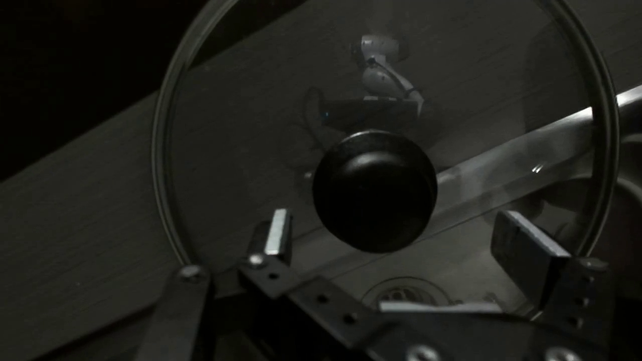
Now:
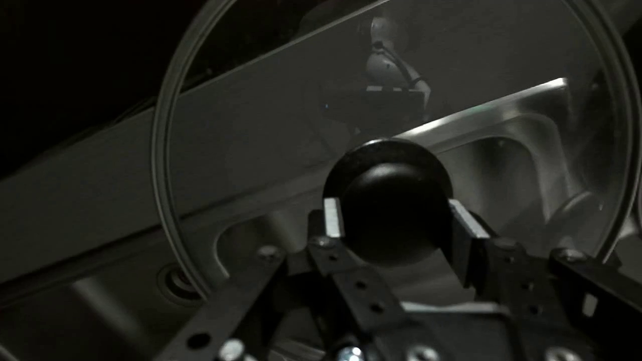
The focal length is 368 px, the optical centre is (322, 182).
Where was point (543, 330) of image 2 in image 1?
on the gripper
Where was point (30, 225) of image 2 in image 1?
out of view
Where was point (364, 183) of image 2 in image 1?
moved
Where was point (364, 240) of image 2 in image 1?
moved
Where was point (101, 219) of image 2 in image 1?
out of view
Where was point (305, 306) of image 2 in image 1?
on the gripper
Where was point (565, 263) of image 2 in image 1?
on the gripper
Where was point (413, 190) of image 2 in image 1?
moved
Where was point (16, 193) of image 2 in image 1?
out of view
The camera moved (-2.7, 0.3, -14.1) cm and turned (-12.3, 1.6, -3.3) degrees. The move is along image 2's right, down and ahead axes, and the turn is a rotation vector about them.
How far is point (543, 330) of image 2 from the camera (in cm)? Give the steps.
In image 1: it moves with the camera, so can't triangulate
Depth by eye ≈ 7.9 cm
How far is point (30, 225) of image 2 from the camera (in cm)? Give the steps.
In image 1: out of view, so can't triangulate
Depth by eye ≈ 45.1 cm
